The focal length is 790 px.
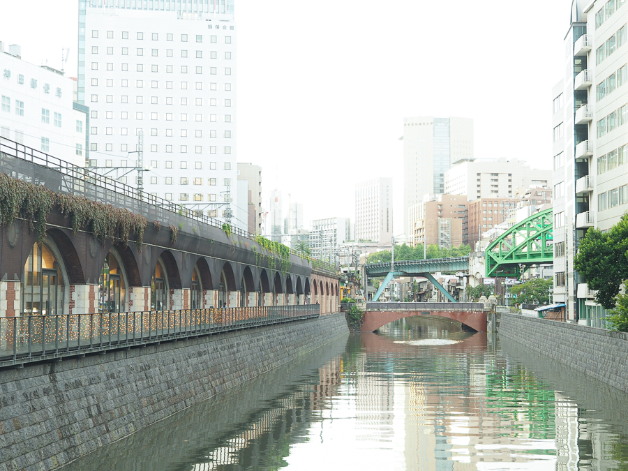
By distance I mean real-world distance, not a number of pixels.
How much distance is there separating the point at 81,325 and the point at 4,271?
10.0ft

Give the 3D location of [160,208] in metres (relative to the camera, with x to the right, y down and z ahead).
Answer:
(-7.93, -1.40, 40.64)

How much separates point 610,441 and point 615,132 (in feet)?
107

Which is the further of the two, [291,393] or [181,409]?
[291,393]

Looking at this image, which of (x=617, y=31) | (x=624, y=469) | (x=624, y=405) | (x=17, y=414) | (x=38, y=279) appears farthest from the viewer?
(x=617, y=31)

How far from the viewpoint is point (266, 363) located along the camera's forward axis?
171ft

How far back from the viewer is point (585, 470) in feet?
82.1

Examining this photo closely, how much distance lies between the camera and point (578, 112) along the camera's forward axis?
214 ft

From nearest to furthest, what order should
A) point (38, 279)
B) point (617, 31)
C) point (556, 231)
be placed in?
1. point (38, 279)
2. point (617, 31)
3. point (556, 231)

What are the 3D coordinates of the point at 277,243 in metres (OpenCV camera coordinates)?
(-3.37, 0.77, 72.57)

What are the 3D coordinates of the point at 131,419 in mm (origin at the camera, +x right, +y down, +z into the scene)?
(-6511, 6572, 28102)

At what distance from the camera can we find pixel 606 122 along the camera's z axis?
5910cm

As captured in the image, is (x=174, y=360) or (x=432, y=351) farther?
(x=432, y=351)

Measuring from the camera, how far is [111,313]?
28415mm

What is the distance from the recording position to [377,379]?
171 feet

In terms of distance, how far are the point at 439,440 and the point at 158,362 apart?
11698 mm

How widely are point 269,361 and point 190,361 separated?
17.0m

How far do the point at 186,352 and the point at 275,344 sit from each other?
67.0 ft

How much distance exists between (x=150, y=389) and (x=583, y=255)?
2563cm

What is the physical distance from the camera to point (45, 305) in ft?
104

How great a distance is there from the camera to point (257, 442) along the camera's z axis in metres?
29.3

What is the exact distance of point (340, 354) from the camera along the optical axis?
72.7 meters

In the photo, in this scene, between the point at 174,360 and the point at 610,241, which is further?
the point at 610,241
